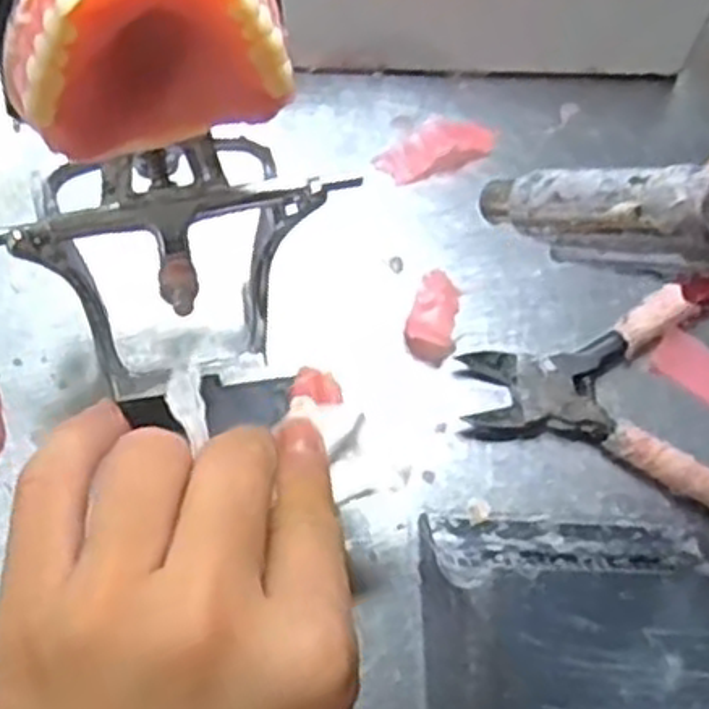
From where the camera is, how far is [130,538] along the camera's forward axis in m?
0.205

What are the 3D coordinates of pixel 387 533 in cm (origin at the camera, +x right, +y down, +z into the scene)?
(0.9, 5.4, 31.4)

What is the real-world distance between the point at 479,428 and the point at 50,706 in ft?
0.568

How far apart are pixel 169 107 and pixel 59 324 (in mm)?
112

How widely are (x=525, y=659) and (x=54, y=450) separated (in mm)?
111

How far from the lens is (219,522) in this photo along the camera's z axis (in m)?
0.208

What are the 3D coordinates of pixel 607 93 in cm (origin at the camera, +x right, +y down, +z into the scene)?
(9.7, -10.3, 40.5)

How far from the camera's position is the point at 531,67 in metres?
0.400

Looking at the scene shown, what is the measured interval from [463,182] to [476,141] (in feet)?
0.050

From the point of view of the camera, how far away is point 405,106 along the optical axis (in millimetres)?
390

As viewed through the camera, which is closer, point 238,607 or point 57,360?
point 238,607

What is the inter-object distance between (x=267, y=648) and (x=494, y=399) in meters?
0.159

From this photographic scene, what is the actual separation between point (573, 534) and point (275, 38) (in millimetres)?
179

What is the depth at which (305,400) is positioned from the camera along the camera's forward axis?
11.08 inches

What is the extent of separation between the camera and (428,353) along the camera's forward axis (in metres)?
0.340

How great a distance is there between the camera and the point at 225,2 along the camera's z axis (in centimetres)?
20.6

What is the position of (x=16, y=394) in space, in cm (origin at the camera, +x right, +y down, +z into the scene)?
(-11.0, 1.3, 31.8)

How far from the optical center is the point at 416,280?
1.167ft

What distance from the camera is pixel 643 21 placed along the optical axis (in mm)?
382
